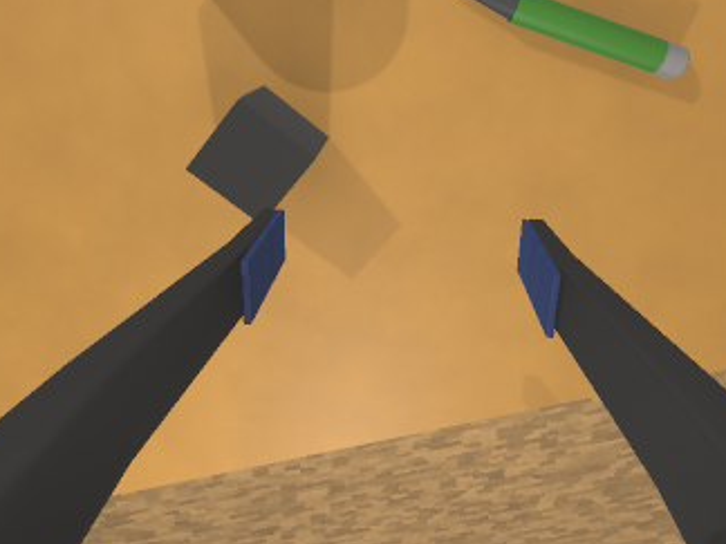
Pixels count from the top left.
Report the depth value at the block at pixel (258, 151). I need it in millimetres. 241 mm.
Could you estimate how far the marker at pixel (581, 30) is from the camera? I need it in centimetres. 22.6 cm.
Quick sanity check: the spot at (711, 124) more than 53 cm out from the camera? No.
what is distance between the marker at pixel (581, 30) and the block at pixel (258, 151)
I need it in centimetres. 16.6 cm.
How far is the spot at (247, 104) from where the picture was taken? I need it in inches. 9.1 in.
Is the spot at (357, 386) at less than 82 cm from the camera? Yes.
